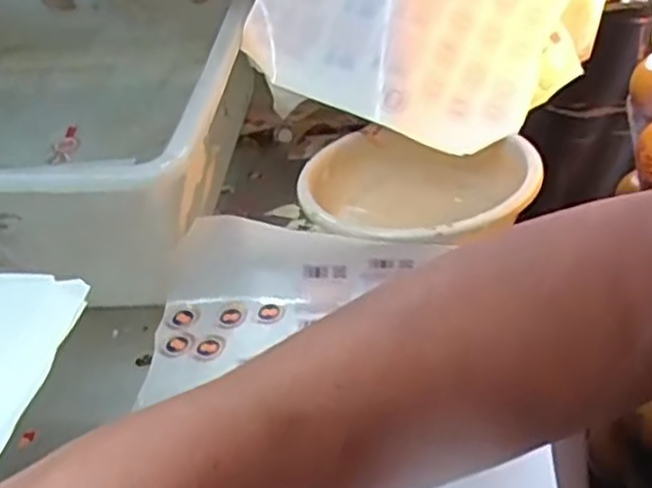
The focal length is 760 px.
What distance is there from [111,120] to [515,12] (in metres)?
0.401

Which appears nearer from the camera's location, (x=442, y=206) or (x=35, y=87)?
(x=442, y=206)

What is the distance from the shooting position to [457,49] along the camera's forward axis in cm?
67.4

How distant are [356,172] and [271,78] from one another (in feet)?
0.423

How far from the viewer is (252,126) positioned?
848 mm

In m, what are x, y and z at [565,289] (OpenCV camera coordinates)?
(0.076, 0.014, 0.240)

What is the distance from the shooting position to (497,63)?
2.246 feet

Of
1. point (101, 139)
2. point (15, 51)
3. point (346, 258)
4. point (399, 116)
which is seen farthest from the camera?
point (15, 51)

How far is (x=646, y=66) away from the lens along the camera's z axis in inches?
38.55

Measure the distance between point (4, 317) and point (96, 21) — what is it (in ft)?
1.829

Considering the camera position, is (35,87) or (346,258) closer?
(346,258)

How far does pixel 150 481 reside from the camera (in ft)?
0.591

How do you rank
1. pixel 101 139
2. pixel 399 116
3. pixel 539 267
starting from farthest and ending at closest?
1. pixel 101 139
2. pixel 399 116
3. pixel 539 267

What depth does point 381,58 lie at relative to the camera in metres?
0.660

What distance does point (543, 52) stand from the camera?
71.5 centimetres

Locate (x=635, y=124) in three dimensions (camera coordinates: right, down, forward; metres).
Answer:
(0.414, -0.159, 1.004)

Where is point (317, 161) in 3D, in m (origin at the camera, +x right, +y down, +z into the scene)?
(-0.008, -0.073, 0.668)

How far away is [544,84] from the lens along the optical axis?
71.7 centimetres

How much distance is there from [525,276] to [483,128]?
0.441 metres

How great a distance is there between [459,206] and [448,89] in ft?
0.351

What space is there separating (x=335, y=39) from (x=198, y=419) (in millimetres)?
543

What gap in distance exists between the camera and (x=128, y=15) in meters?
0.879

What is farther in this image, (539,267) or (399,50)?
(399,50)
